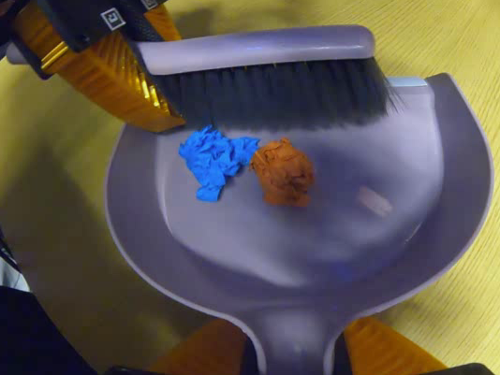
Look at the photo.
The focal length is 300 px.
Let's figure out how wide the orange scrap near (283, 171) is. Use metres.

0.032

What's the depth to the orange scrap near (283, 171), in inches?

6.5

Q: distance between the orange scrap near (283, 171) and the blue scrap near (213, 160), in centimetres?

4.3

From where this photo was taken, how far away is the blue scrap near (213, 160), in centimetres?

17.1

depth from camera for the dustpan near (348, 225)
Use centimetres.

15.7

